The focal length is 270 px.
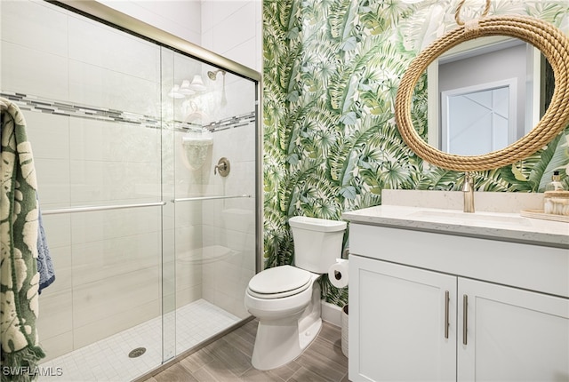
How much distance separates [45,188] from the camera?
125cm

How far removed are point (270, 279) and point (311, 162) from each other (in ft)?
3.01

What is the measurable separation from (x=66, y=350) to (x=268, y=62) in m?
2.19

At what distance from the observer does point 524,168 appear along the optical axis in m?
1.26

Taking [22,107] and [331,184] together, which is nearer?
[22,107]

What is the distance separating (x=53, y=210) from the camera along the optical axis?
3.97 feet

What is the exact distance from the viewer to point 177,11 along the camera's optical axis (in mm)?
2244

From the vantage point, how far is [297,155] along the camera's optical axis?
214cm

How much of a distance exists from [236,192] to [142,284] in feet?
2.71

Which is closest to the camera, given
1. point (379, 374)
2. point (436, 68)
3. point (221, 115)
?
point (379, 374)

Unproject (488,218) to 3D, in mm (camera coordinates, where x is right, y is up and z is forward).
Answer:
(903, -124, 1184)

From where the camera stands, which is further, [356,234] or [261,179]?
[261,179]

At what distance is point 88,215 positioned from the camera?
1450 mm

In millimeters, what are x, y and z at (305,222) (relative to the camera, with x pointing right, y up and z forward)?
(142, -214, 1815)

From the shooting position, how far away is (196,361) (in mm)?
1546

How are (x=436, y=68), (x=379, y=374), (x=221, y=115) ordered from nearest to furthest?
(x=379, y=374) < (x=436, y=68) < (x=221, y=115)

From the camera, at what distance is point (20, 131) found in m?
0.72

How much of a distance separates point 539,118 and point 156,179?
1.96 m

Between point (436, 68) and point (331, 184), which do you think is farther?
point (331, 184)

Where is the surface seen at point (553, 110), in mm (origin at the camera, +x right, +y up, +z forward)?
(1188, 355, 1182)

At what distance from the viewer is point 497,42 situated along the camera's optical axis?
1.33 metres

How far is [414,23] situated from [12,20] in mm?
1980

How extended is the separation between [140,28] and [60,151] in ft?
2.43
